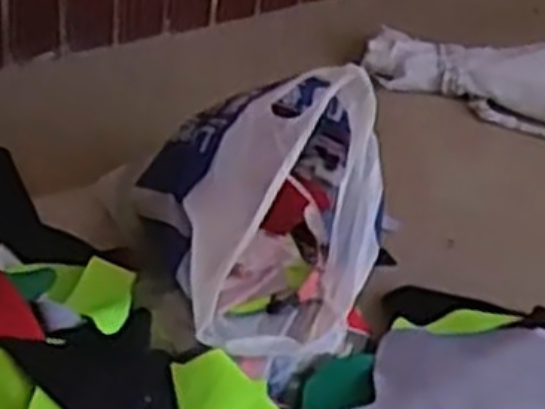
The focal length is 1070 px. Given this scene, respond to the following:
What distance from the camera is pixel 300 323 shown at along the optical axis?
0.901 m

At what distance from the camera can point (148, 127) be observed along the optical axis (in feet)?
4.128

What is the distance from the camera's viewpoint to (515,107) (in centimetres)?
126.4

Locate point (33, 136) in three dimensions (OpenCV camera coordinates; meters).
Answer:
(-0.277, -0.080, 1.238)

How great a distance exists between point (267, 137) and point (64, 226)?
0.265m

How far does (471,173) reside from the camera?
1269 mm

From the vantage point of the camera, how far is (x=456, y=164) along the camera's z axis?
1.271 m

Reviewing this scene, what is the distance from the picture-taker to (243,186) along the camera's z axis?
0.886 m

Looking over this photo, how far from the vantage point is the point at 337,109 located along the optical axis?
96.4cm

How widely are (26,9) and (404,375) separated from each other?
60.1 cm

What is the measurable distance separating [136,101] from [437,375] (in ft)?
1.706

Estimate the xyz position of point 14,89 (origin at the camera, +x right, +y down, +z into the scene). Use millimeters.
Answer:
(-299, -133, 1230)

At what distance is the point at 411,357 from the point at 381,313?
0.094 metres

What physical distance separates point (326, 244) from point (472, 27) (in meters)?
0.582

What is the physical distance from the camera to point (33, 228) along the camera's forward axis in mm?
1036

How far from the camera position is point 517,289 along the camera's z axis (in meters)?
1.114

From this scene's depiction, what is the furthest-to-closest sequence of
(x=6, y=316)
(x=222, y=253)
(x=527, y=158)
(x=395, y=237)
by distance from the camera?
(x=527, y=158)
(x=395, y=237)
(x=222, y=253)
(x=6, y=316)

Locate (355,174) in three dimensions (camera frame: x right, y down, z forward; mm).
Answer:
(71, -26, 918)

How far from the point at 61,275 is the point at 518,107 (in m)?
0.616

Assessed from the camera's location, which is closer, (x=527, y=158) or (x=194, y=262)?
(x=194, y=262)

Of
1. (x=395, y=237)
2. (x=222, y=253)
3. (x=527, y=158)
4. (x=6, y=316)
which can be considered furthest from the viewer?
(x=527, y=158)

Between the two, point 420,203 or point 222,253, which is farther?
point 420,203
